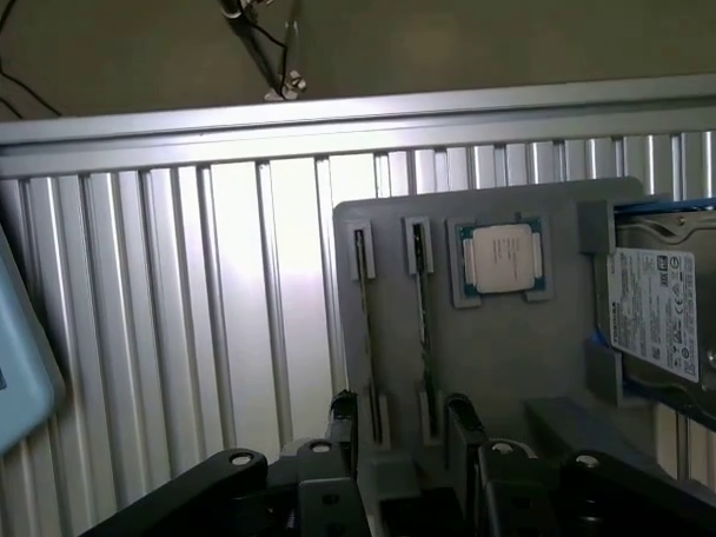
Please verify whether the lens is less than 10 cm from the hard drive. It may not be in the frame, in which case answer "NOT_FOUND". no
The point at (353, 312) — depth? about 30.4 cm
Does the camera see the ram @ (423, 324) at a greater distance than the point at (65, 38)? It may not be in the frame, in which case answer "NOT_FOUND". no
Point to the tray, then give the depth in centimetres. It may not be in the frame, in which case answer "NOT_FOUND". (501, 359), 31.0 cm
